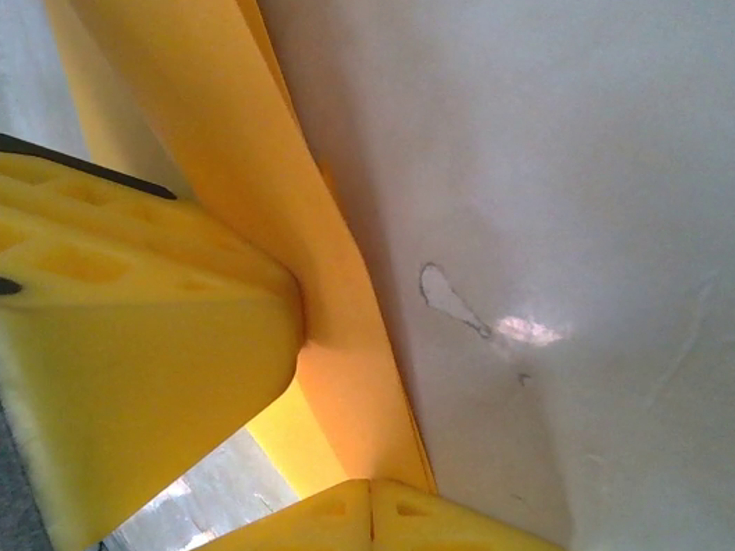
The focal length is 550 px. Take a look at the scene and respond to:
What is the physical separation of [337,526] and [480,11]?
0.212 ft

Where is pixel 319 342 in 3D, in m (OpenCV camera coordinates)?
(-0.008, 0.011, 0.091)

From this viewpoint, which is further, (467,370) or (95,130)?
(95,130)

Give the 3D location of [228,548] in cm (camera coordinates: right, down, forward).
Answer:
(-1.7, 3.4, 6.6)

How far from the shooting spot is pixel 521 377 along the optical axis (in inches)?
2.53

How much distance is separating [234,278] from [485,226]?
3.9cm

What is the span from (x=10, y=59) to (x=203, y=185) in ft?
0.474

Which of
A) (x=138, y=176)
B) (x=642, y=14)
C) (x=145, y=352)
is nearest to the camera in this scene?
(x=642, y=14)

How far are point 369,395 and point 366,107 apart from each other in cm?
4.3

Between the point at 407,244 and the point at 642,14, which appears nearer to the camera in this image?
the point at 642,14

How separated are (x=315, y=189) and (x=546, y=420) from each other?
4.5 cm

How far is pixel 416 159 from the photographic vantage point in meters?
0.068

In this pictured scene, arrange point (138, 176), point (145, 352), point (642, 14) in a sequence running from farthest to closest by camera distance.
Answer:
point (138, 176)
point (145, 352)
point (642, 14)

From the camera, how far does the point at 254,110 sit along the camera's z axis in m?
0.084

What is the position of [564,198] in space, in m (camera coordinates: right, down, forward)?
(0.020, -0.008, 0.055)

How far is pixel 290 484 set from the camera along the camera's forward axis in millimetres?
118

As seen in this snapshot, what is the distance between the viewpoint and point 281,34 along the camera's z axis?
3.18 inches

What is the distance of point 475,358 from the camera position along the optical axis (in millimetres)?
69

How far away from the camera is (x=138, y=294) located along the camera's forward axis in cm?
6.7

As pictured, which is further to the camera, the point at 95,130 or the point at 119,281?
the point at 95,130

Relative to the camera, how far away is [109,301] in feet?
0.206

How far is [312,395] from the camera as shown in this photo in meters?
0.098
